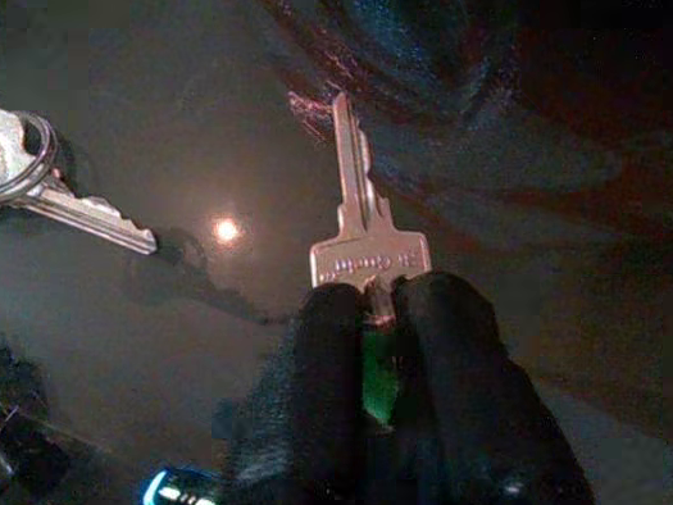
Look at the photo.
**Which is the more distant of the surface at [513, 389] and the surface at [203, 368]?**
The surface at [203, 368]

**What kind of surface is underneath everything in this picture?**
It is a dark, smooth, slightly shiny surface with a bright spot of light reflected on it.

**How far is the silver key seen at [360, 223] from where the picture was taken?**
About 0.114 m

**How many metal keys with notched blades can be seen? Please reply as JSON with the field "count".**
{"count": 2}

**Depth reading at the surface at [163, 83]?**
About 0.137 m

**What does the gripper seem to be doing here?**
It seems to be picking up or holding a metal key.

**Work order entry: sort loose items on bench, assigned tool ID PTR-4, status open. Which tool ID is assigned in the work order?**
The assigned tool ID is PTR-4.

